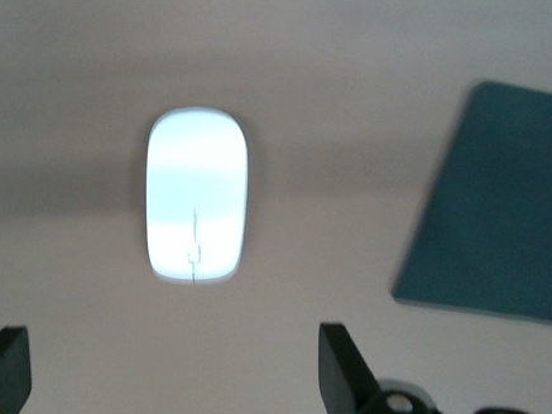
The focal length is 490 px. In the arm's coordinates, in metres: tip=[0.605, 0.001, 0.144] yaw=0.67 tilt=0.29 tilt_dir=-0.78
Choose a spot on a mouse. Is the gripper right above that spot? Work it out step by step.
Mouse: at (196, 197)
Going straight down, the gripper lands at: (180, 171)
Error right in the image ≈ 0.008 m
Error up in the image ≈ -0.017 m
Image right, in the arm's axes = (cos(yaw), sin(yaw)) = (cos(0.67), sin(0.67)) = (0.784, 0.621)
Image up, in the arm's axes = (-sin(yaw), cos(yaw)) = (-0.621, 0.784)
Move = error right × image right + error up × image up = 0.008 × (0.784, 0.621) + (-0.017) × (-0.621, 0.784) = (0.017, -0.008) m
Target = tip + move = (0.605, 0.001) + (0.017, -0.008) = (0.622, -0.007) m
Distance to move = √(0.017² + (-0.008)²) = 0.019 m
Lined up (within 0.02 m)? 0.019 < 0.02, so yes
